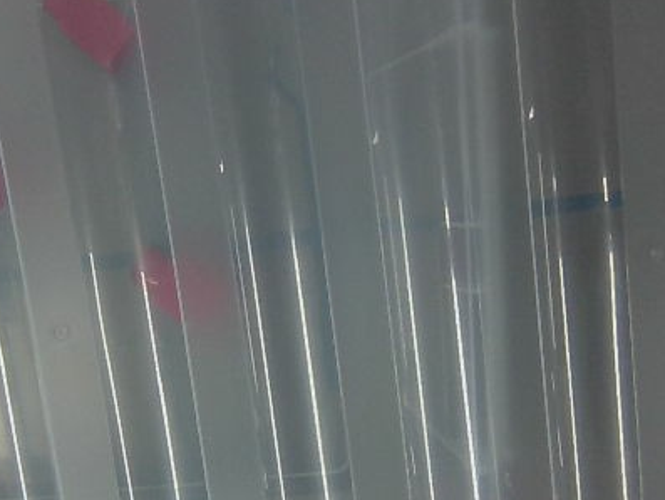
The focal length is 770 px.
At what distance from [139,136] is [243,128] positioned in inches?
1.64

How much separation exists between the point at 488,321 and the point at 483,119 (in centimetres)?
8.3

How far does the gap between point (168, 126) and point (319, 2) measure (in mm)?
77

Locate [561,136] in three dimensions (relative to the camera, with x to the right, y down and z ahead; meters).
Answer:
(0.093, -0.046, 0.325)

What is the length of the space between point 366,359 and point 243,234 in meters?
0.074

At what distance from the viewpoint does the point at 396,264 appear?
0.325 m

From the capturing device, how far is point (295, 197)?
317 millimetres

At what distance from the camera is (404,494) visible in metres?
0.334

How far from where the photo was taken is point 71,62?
30.3 centimetres

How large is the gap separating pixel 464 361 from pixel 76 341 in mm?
163

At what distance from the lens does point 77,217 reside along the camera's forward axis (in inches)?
12.15

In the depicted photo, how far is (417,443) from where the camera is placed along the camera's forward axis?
0.333m

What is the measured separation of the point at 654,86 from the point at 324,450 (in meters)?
0.201

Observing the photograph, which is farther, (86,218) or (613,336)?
(613,336)

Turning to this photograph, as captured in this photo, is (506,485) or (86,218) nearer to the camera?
(86,218)

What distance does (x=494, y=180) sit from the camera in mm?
325

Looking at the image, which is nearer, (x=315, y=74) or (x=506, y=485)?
(x=315, y=74)

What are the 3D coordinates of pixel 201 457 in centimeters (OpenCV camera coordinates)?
(-5.6, 8.8, 32.3)

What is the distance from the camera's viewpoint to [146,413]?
0.319 metres

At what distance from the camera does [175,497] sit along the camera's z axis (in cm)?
32.3

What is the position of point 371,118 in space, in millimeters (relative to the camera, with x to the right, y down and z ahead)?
(15, -53, 318)
